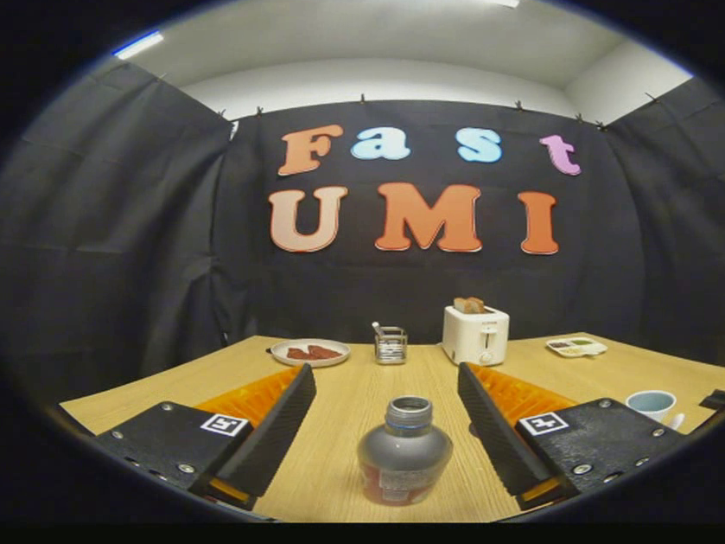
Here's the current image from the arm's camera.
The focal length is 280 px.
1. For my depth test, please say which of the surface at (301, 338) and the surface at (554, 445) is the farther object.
The surface at (301, 338)
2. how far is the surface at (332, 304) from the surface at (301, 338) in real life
16.9 cm
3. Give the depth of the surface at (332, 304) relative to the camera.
84.8 cm
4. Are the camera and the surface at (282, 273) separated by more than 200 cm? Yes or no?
No
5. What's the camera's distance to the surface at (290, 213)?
86.2 cm
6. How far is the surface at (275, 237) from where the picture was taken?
87.2 cm
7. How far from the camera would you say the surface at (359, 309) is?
83.3 cm
